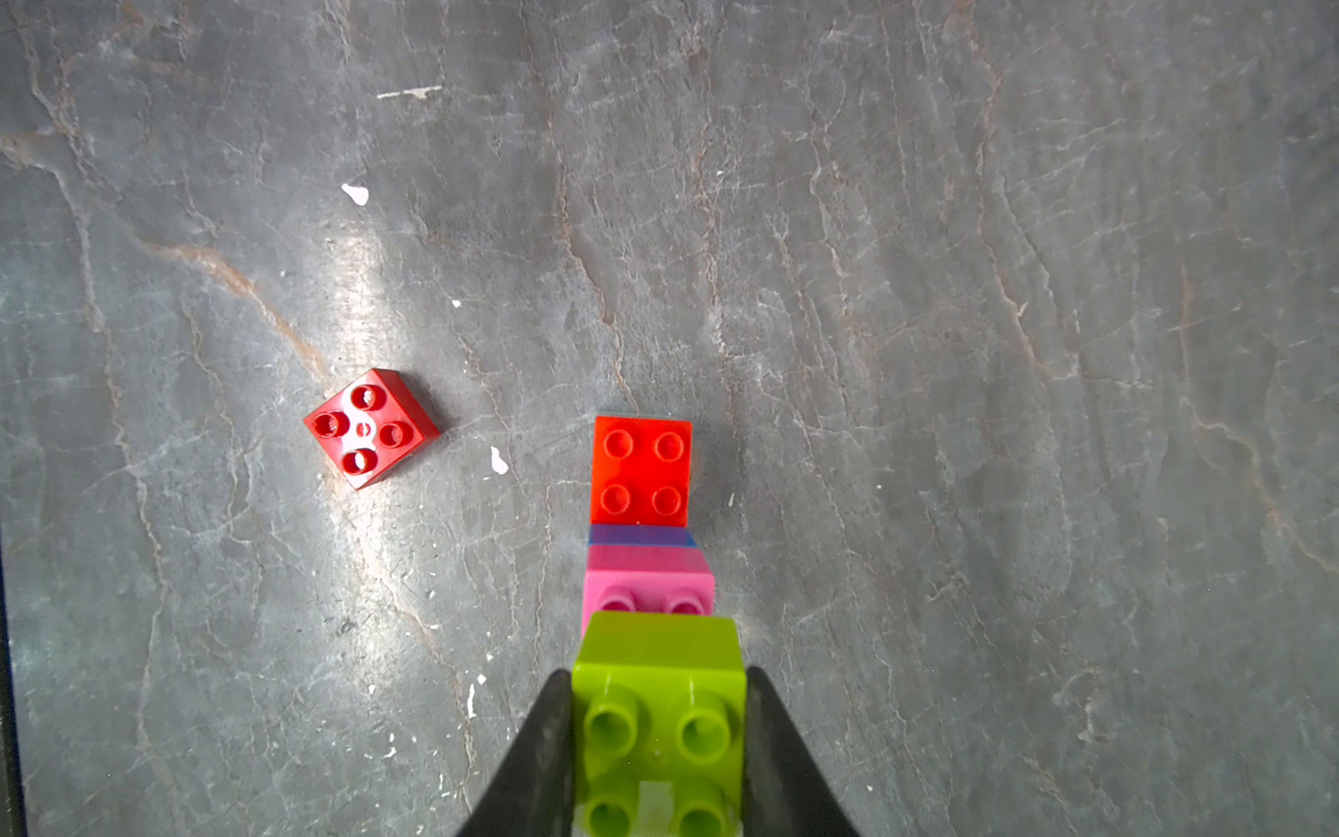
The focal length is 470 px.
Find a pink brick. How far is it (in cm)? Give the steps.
Pixel: (644, 579)
Endpoints: (584, 589), (714, 593)
Size in pixels = √((714 - 584)² + (593 - 589)²) = 130 px
Real size ≈ 3.1 cm
Distance = focal length · real size / size in pixels = 470 · 3.1 / 130 = 11.2 cm
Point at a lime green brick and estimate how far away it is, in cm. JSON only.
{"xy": [657, 672], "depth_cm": 8.3}
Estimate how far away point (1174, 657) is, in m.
0.244
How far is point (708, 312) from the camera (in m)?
0.210
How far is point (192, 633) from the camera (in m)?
0.190
